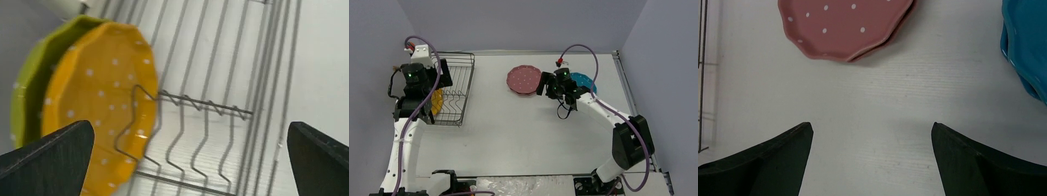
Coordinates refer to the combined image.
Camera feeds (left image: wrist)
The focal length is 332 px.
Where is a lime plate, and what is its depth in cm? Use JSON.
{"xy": [26, 98], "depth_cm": 28.1}
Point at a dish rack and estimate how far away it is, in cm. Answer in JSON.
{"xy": [281, 68], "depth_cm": 48.6}
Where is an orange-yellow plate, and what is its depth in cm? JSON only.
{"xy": [100, 93], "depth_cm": 35.3}
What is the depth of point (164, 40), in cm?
50.3
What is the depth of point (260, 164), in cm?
43.7
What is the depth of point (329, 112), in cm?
46.1
